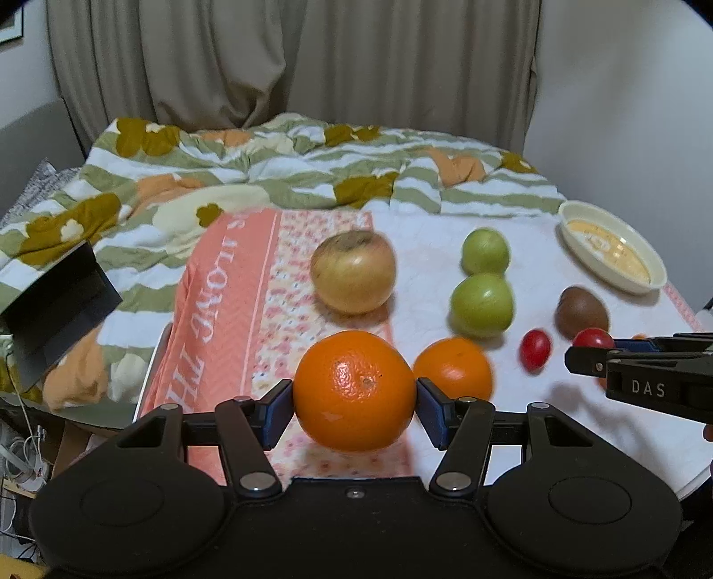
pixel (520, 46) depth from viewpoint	98.2 cm
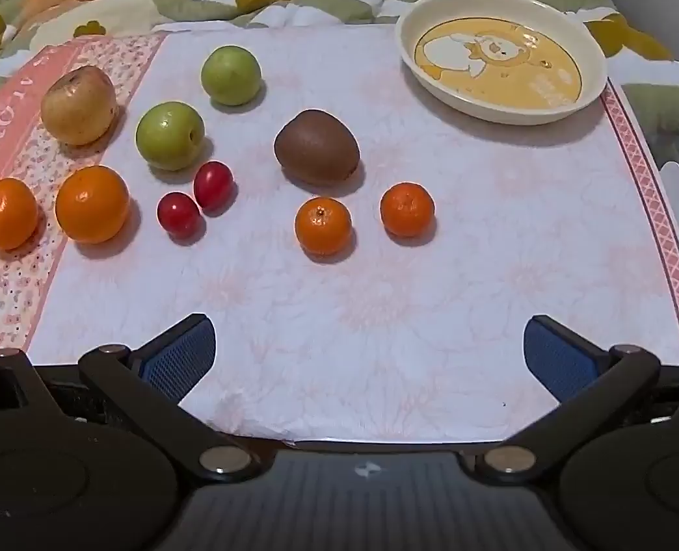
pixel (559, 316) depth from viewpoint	28.9 cm
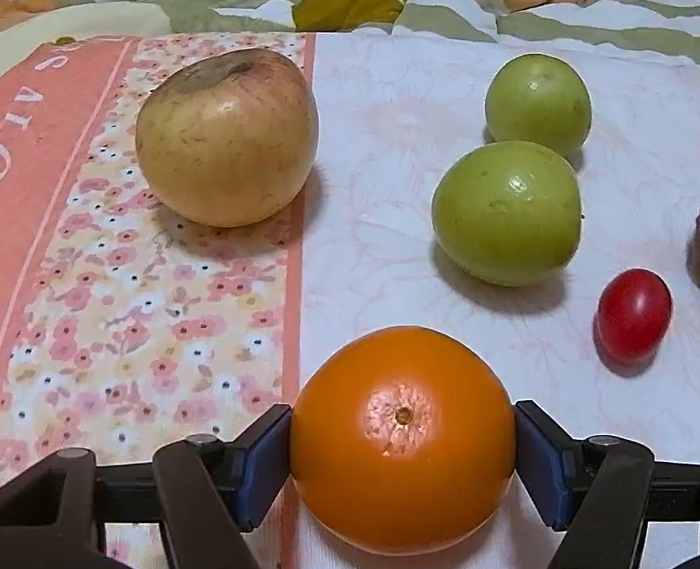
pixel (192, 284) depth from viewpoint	21.6 cm
